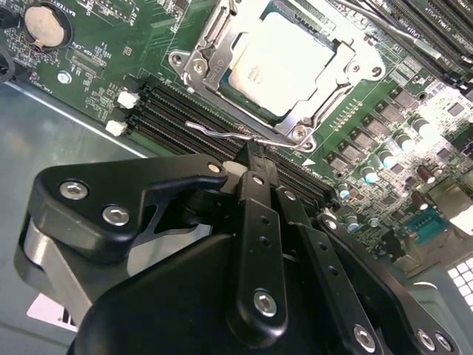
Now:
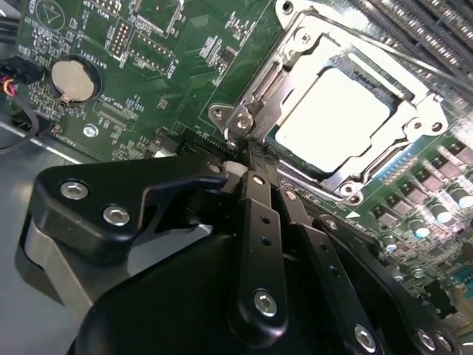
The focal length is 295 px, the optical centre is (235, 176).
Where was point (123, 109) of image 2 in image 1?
[93, 56]
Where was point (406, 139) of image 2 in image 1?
[349, 83]
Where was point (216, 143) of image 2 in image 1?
[178, 90]
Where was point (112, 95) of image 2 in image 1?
[82, 42]
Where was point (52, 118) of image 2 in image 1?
[29, 65]
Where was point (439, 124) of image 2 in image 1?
[379, 69]
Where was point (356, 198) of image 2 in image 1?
[310, 145]
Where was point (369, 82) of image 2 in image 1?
[311, 27]
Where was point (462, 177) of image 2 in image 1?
[405, 123]
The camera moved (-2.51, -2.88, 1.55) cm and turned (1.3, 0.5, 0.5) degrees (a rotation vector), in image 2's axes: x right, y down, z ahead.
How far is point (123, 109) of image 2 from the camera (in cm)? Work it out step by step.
In image 1: (93, 56)
Lens distortion: small
Corrected for the turn = (93, 56) rotated by (-1.3, -0.5, -0.5) degrees = (90, 64)
Shift in y = 64 - 109 = -45 px
Pixels from centre = 64 - 176 = -112 px
Depth = (focal length · move down - pixels from centre · move ahead) / shift = (295 · (-2.88) - (-112) · 1.55) / (-45) = (-849.6 - (-173.6)) / (-45) = -676 / (-45) = 15.0 cm
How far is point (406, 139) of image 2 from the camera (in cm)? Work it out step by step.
In image 1: (349, 83)
Lens distortion: small
Corrected for the turn = (349, 83) rotated by (-1.3, -0.5, -0.5) degrees = (345, 90)
Shift in x = 345 - 406 = -61 px
Pixels from centre = 345 - 235 = 110 px
Depth = (focal length · move right - pixels from centre · move ahead) / shift = (295 · (-2.51) - 110 · 1.55) / (-61) = (-740.45 - 170.5) / (-61) = -910.95 / (-61) = 14.9 cm
